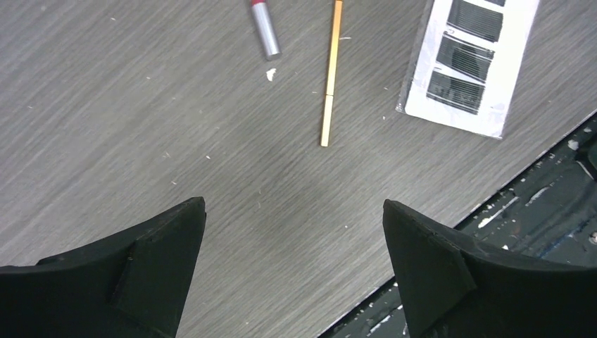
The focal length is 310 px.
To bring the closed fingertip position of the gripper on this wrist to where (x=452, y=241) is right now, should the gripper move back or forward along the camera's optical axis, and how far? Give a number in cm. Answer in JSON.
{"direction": "back", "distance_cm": 5.9}

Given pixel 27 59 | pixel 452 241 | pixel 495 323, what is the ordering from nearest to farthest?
pixel 495 323 < pixel 452 241 < pixel 27 59

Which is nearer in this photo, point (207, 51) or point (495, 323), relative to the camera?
point (495, 323)

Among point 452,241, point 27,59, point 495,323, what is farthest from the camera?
point 27,59

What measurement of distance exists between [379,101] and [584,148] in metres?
0.17

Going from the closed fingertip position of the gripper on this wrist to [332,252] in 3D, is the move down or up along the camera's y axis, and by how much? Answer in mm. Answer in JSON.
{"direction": "down", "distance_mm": 49}

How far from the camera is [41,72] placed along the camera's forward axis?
237 millimetres

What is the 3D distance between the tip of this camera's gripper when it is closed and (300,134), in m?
0.10

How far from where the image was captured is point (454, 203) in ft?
0.82

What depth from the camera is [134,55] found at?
238 millimetres

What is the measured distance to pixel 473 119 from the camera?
24.3 cm

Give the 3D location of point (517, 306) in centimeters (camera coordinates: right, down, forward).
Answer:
(4.3, 2.7, 5.9)

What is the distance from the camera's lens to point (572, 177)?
24.9cm

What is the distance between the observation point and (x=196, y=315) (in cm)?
25.0

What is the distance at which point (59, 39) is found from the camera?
236mm

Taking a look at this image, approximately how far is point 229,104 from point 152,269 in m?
0.17

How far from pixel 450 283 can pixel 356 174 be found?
16.4cm

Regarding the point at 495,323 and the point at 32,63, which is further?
the point at 32,63

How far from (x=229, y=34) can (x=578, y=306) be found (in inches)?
9.84

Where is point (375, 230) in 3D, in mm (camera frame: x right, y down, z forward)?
(63, 49, 249)

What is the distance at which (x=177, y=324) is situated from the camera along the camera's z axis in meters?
0.12

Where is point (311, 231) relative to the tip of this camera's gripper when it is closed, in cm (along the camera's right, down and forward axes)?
(1.3, 3.1, 9.8)

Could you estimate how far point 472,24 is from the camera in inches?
9.45

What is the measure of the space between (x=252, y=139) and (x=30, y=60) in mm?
184

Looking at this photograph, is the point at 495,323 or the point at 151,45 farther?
the point at 151,45

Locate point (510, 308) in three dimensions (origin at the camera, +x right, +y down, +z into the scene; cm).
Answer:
(4.3, 2.8, 6.1)

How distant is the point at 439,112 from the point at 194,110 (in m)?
0.20
